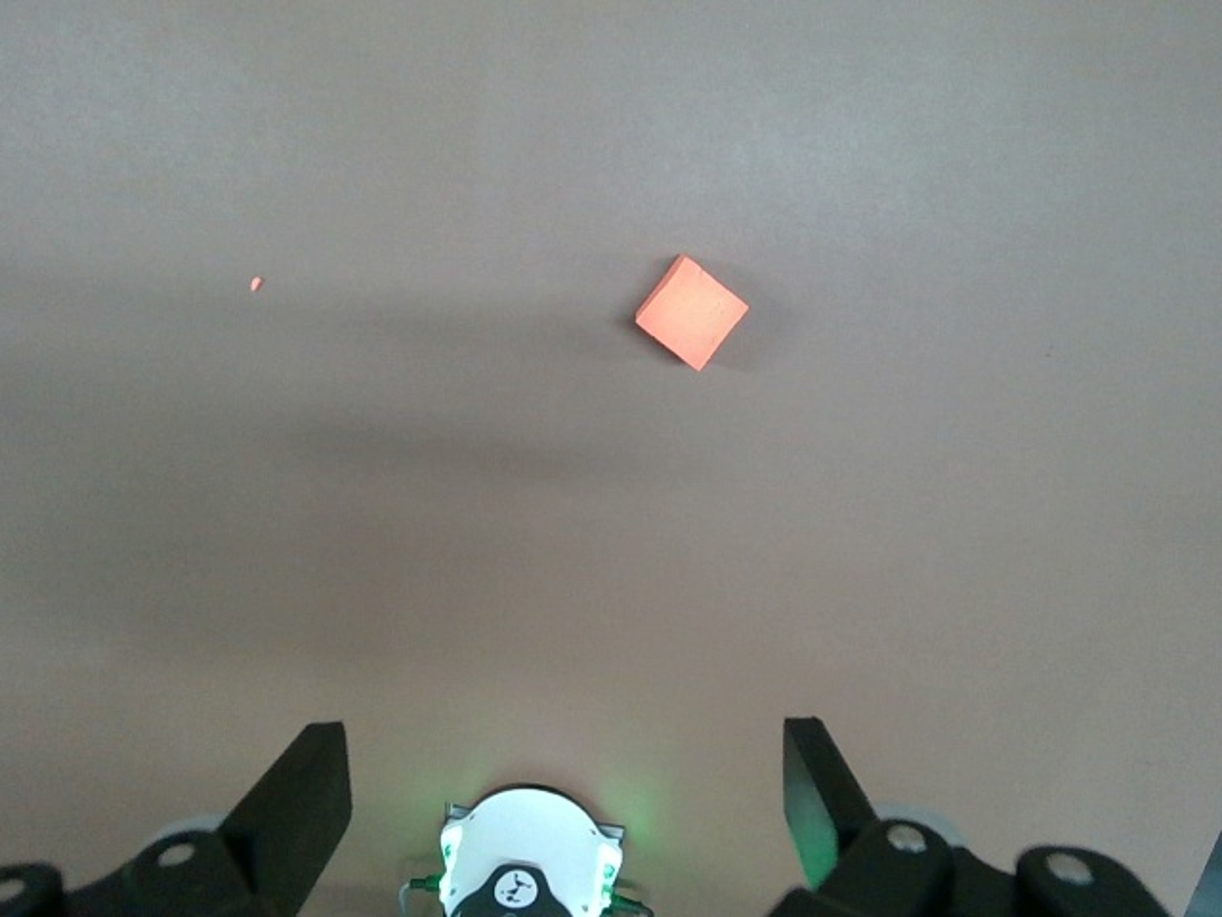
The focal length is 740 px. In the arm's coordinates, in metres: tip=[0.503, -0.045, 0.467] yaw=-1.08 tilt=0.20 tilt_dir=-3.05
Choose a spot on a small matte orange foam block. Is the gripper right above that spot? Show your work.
Small matte orange foam block: at (690, 310)
Spot straight below the gripper: (641, 365)
Gap right in the picture: about 0.040 m
Gap up in the picture: about 0.049 m
Picture right, in the arm's axes = (cos(yaw), sin(yaw)) = (cos(-1.08), sin(-1.08)) = (0.471, -0.882)
Picture up, in the arm's axes = (-sin(yaw), cos(yaw)) = (0.882, 0.471)
Move = gap right * picture right + gap up * picture up = 0.040 * (0.471, -0.882) + 0.049 * (0.882, 0.471) = (0.062, -0.012) m
Goal = tip + move = (0.503, -0.045) + (0.062, -0.012) = (0.565, -0.057) m
Distance to move = sqrt(0.062^2 + (-0.012)^2) = 0.063 m
Lined up (within 0.02 m)? 0.063 >= 0.02, so no
